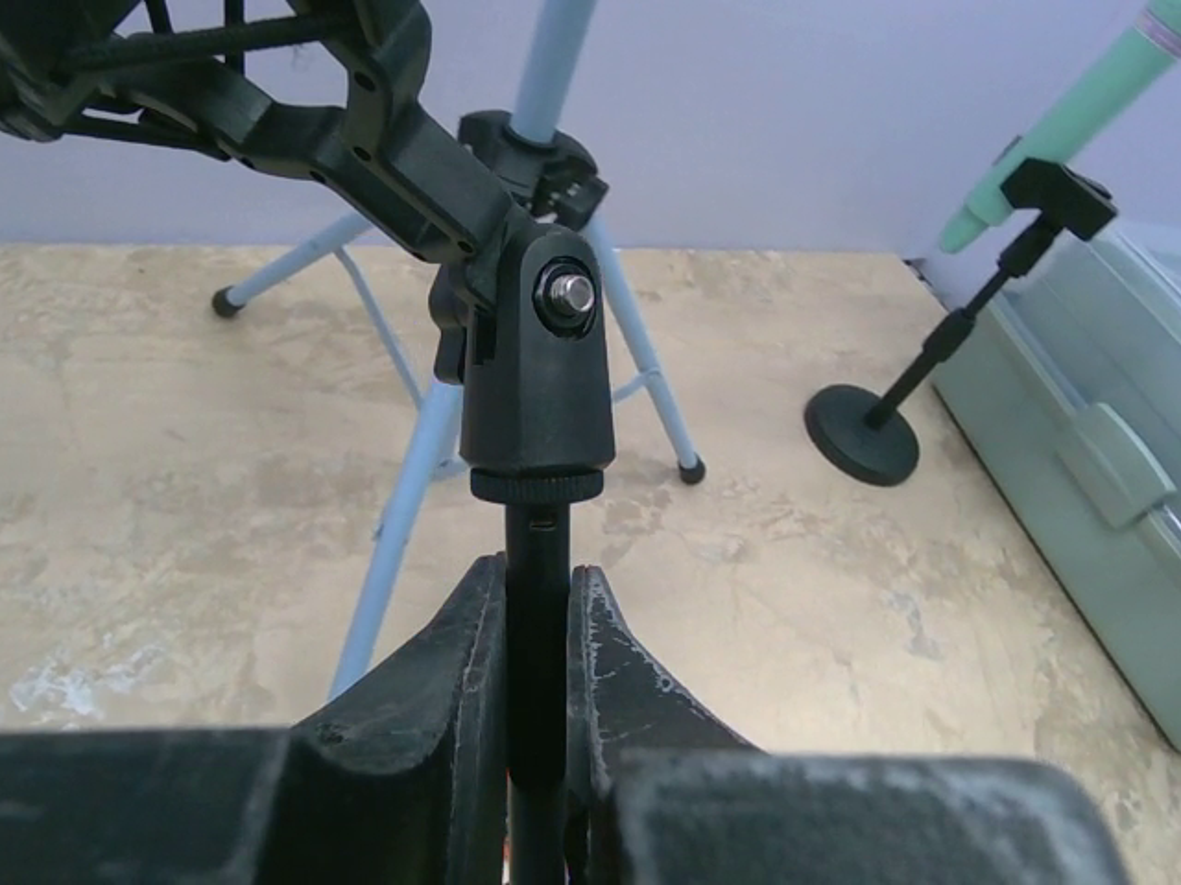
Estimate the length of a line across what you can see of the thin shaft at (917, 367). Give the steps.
Real span ≈ 17.0 cm
Opposite edges: (865, 422), (1009, 273)
Apparent span = √((1009 − 865)² + (422 − 273)²) = 207 px
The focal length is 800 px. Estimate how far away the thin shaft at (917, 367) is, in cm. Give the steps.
Distance from the camera = focal length × real span ÷ apparent span = 800 × 17.0 ÷ 207 = 65.7 cm
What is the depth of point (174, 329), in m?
0.55
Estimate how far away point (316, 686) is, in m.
0.43
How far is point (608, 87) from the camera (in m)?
0.65
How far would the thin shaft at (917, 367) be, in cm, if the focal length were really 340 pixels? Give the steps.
Distance from the camera = focal length × real span ÷ apparent span = 340 × 17.0 ÷ 207 = 27.9 cm
